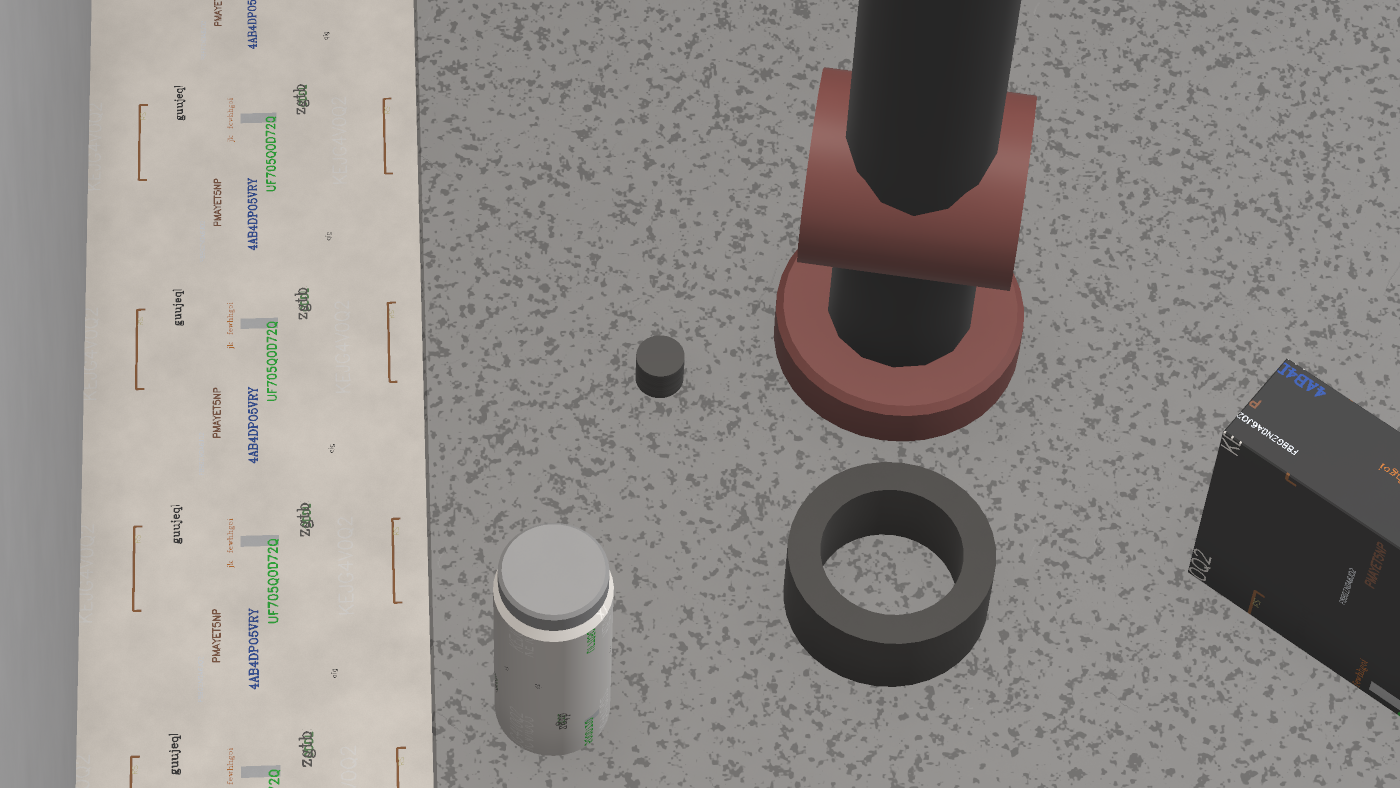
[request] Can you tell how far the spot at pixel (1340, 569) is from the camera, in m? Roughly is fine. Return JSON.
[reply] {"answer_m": 2.3}
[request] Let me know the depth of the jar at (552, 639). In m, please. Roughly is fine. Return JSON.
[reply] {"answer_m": 2.3}
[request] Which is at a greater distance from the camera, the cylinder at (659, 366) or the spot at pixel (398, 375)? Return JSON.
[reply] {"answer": "spot at pixel (398, 375)"}
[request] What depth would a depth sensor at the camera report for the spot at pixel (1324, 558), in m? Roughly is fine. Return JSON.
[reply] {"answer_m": 2.3}
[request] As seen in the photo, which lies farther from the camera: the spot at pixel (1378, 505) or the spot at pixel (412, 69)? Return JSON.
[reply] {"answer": "spot at pixel (412, 69)"}
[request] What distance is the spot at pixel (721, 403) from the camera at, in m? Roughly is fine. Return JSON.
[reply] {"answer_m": 2.5}
